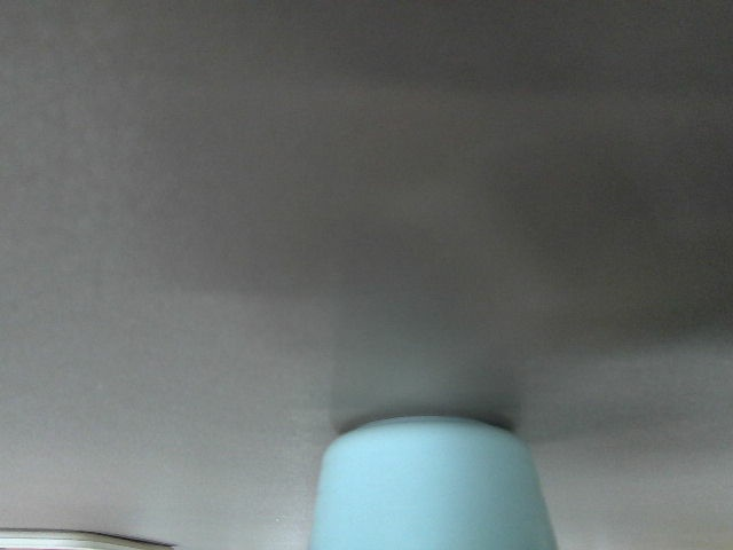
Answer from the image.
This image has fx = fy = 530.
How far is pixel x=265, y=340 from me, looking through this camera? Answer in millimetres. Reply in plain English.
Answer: The z-distance from the camera to pixel x=265, y=340 is 88 millimetres.
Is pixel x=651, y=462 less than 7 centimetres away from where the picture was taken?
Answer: no
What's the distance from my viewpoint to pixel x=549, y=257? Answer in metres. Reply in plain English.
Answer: Pixel x=549, y=257 lies at roughly 0.065 metres from the camera.
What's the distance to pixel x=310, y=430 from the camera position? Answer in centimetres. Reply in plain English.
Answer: From the viewpoint of this photo, pixel x=310, y=430 is 14.0 centimetres away.
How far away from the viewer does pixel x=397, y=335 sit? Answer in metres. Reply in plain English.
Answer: The distance from the camera to pixel x=397, y=335 is 0.086 metres.
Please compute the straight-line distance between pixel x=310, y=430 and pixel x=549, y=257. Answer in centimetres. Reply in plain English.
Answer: A straight line from pixel x=310, y=430 to pixel x=549, y=257 would be 9.4 centimetres long.
